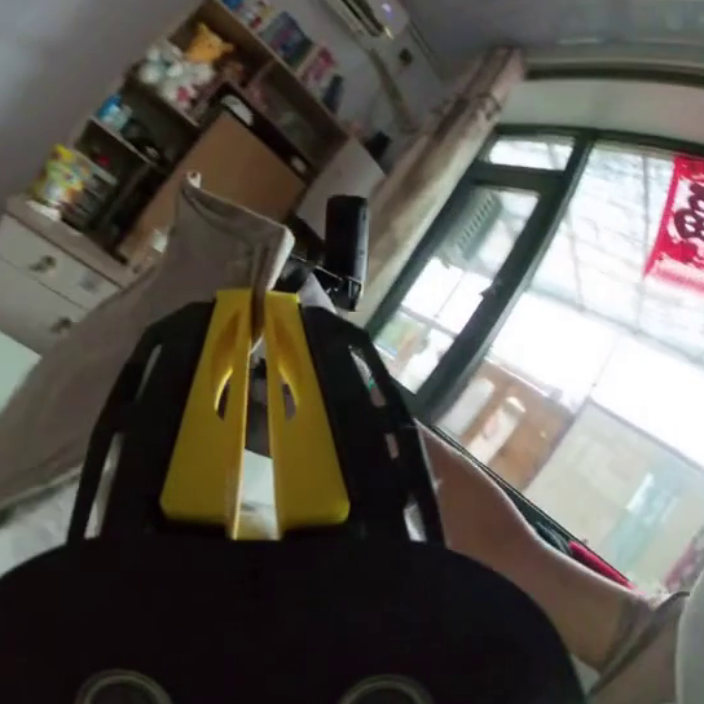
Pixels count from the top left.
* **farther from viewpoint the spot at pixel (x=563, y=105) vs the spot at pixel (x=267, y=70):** The spot at pixel (x=563, y=105).
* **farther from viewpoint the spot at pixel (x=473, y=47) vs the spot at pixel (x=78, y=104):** The spot at pixel (x=473, y=47).
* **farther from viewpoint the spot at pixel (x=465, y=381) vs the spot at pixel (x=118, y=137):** The spot at pixel (x=465, y=381).
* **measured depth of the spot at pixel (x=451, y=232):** 6.5 ft.
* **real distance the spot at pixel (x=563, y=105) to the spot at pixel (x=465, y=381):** 5.2 ft.
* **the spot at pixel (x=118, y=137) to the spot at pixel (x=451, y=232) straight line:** 5.7 ft.
